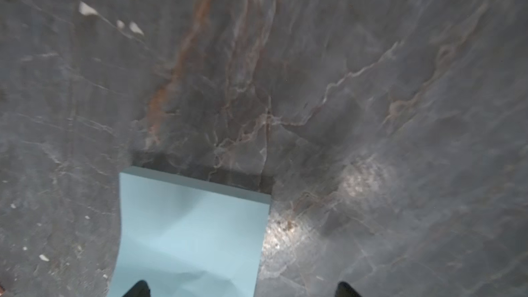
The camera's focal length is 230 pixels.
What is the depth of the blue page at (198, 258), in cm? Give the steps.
Actual size ≈ 8.1 cm
Edges: (120, 244), (257, 270)
Apparent size = √((257 - 120)² + (270 - 244)²) = 139 px
Depth = focal length × actual size / apparent size = 230 × 8.1 / 139 = 13.4 cm
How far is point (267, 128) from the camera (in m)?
0.11
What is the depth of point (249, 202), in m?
0.12
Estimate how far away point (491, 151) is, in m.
0.10
